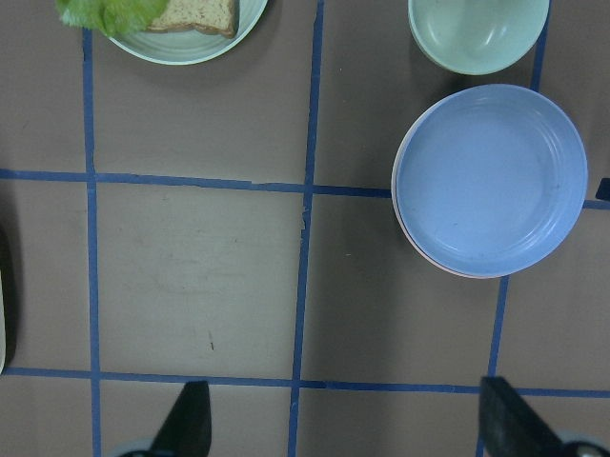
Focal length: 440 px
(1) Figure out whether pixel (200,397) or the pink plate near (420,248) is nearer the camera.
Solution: Pretty sure it's pixel (200,397).
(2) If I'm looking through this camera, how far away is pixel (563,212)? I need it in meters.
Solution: Approximately 0.482 m.
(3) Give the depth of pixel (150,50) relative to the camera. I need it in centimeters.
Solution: Its depth is about 45.3 cm.
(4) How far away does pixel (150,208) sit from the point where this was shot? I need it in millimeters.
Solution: Maybe 496 mm.
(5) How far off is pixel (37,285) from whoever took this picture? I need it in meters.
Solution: 0.508 m or so.
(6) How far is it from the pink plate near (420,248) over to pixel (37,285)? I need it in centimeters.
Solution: Somewhere around 43.9 cm.
